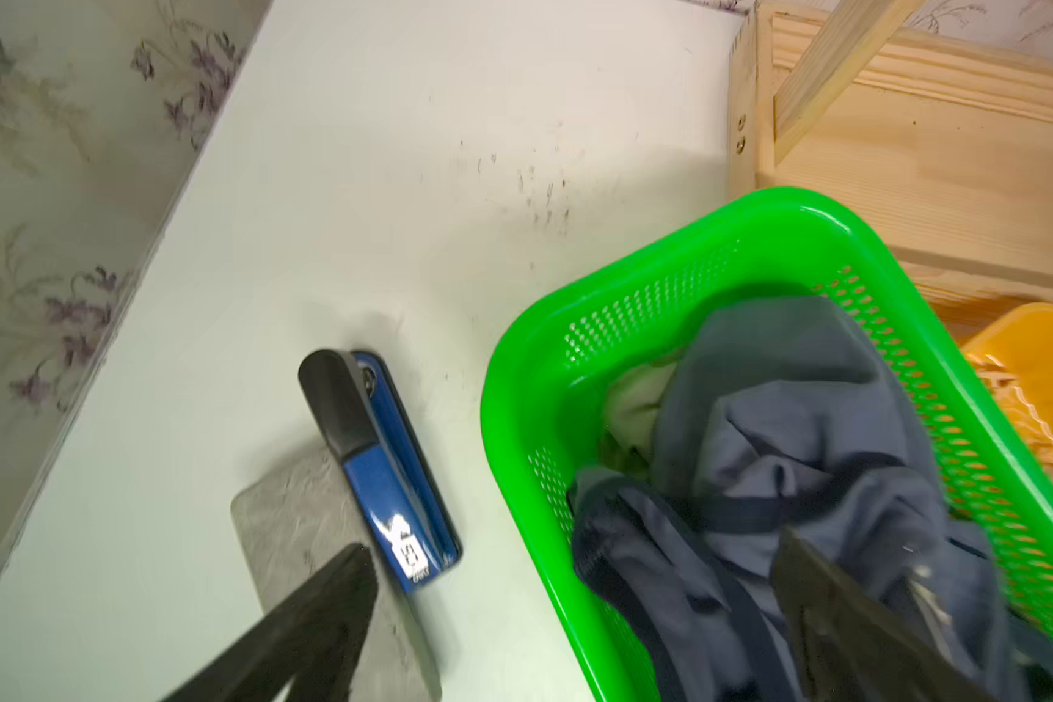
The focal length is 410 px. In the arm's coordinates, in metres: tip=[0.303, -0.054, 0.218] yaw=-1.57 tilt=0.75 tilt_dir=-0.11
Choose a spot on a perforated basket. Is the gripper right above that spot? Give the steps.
Perforated basket: pixel (782, 242)
Going straight down, the gripper lands at: (556, 506)
Offset right in the picture ≈ 0.149 m
Offset up in the picture ≈ 0.150 m
Picture right, in the arm's axes = (cos(yaw), sin(yaw)) = (cos(-1.57), sin(-1.57)) = (0.001, -1.000)
Picture up, in the arm's axes = (-sin(yaw), cos(yaw)) = (1.000, 0.001)
Move = offset right · picture right + offset up · picture up = 0.149 · (0.001, -1.000) + 0.150 · (1.000, 0.001) = (0.150, -0.149) m
New position = tip + move = (0.303, -0.054) + (0.150, -0.149) = (0.453, -0.203) m
Length of the move = √(0.150² + (-0.149)²) = 0.211 m
Lined up (within 0.02 m)? 0.211 ≥ 0.02, so no
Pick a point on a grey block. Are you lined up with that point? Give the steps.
Grey block: pixel (297, 514)
Going straight down, the gripper lands at: (556, 506)
Offset right in the picture ≈ -0.150 m
Offset up in the picture ≈ -0.008 m
Picture right, in the arm's axes = (cos(yaw), sin(yaw)) = (cos(-1.57), sin(-1.57)) = (0.001, -1.000)
Picture up, in the arm's axes = (-sin(yaw), cos(yaw)) = (1.000, 0.001)
Move = offset right · picture right + offset up · picture up = -0.150 · (0.001, -1.000) + (-0.008) · (1.000, 0.001) = (-0.008, 0.150) m
New position = tip + move = (0.303, -0.054) + (-0.008, 0.150) = (0.295, 0.096) m
Length of the move = √((-0.008)² + 0.150²) = 0.150 m
Lined up (within 0.02 m)? 0.150 ≥ 0.02, so no
